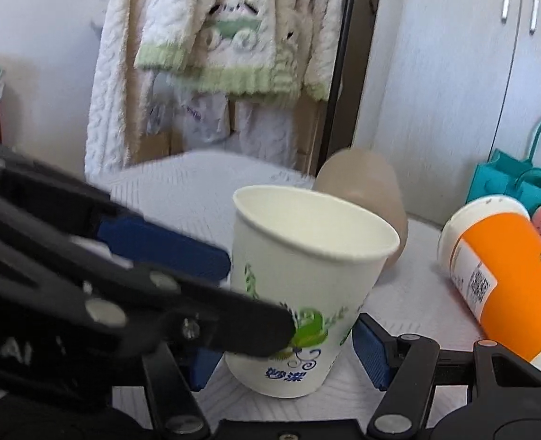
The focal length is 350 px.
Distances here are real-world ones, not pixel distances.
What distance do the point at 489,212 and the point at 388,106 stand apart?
0.68m

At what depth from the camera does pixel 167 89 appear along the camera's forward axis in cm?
137.0

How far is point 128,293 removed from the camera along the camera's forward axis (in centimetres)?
6.6

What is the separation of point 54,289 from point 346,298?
3.60 inches

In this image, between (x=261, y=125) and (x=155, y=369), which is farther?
(x=261, y=125)

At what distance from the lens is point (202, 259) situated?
0.486ft

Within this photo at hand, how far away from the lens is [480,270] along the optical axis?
0.647 ft

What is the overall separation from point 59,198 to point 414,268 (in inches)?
10.03

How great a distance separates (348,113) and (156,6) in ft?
2.46

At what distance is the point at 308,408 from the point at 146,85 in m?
0.90

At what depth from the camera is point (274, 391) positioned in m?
0.14

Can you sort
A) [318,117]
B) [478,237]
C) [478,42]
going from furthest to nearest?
[318,117] > [478,42] > [478,237]

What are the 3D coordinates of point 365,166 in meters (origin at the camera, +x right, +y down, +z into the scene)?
(0.071, -0.041, 0.256)

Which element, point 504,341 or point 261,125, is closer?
point 504,341

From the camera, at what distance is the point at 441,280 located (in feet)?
0.85

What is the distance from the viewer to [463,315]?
8.63 inches

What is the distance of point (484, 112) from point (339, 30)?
1.330 ft

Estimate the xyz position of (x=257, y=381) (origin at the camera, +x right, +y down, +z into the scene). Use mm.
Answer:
(-6, 68, 138)

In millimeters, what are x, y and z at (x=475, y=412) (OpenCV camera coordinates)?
(37, 34, 49)

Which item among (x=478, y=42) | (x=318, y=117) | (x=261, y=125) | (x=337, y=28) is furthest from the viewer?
(x=318, y=117)

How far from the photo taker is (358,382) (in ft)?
0.53

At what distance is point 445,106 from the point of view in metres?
0.74

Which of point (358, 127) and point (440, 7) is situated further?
point (358, 127)
